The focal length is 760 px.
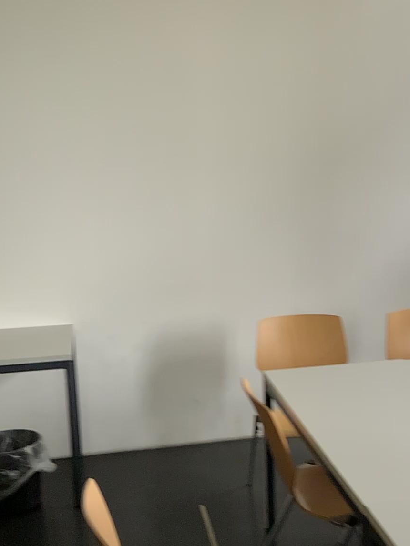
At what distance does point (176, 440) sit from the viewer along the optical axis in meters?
4.17

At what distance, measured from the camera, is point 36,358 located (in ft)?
11.7

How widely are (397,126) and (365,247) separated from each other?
0.67m

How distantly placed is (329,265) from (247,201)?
1.89 feet

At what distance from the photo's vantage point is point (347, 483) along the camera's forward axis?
196cm

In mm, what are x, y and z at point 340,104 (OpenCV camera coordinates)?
(711, -882, 4013)

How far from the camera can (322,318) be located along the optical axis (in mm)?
3599

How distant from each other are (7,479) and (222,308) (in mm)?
1381

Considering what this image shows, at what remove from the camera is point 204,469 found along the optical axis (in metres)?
3.88

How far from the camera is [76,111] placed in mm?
3808

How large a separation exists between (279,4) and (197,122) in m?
0.72

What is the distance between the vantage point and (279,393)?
2700mm

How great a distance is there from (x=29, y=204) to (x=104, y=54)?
0.81m

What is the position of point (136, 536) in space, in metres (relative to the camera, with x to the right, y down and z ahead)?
(-0.29, 1.10, 3.15)

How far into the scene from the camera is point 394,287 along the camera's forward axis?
421 cm

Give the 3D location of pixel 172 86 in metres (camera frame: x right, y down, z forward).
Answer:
(-0.16, -0.92, 3.87)

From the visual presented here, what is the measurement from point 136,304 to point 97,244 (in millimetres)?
374

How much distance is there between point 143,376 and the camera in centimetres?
408
